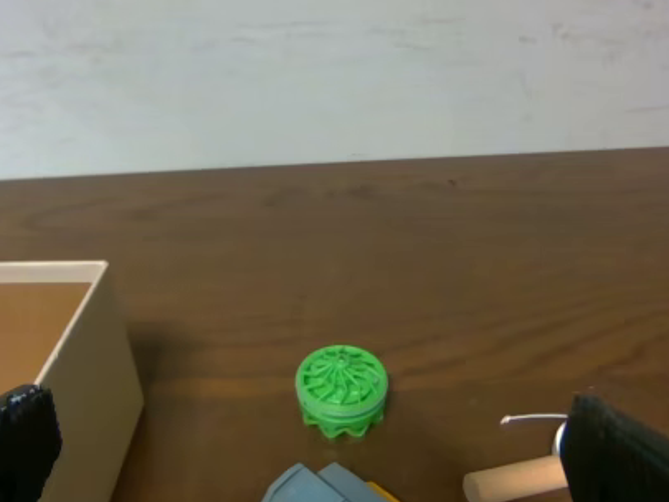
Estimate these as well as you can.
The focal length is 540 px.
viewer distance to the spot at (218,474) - 10.9 in
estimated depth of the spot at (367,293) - 16.1 in
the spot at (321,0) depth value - 20.6 in
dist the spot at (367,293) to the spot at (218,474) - 7.0 in
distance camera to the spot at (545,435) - 11.9 in
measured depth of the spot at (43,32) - 20.1 in
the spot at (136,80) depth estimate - 21.4 in
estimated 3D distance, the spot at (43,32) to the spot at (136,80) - 3.8 in
